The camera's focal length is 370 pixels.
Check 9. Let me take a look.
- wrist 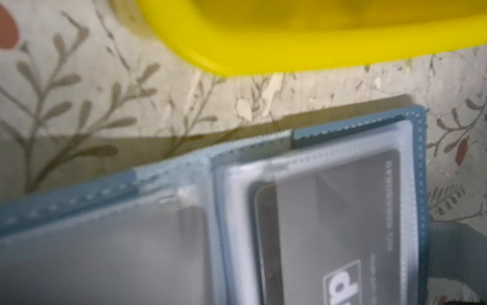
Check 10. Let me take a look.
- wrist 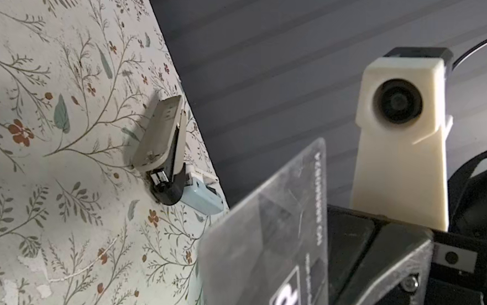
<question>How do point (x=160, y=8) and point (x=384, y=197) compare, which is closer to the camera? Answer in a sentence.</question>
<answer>Point (x=384, y=197) is nearer the lens.</answer>
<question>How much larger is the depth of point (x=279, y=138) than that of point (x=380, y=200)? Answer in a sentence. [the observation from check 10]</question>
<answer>It's 48.7 cm deeper.</answer>
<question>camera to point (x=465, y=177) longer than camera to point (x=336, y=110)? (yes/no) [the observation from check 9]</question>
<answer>Yes.</answer>
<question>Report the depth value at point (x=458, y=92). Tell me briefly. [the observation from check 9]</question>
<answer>14.5 cm or so.</answer>
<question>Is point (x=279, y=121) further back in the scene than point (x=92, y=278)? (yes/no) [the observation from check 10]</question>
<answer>Yes.</answer>
